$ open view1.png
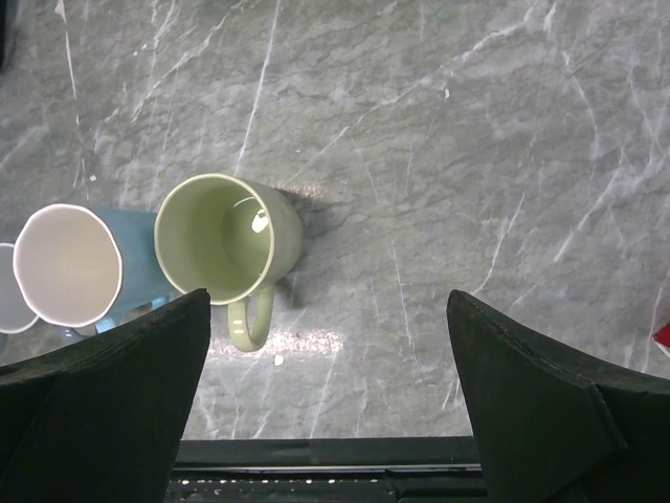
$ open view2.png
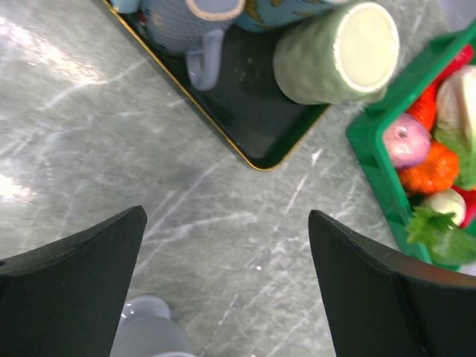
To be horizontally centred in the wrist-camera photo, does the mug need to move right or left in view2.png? left
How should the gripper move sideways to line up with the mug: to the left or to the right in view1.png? left
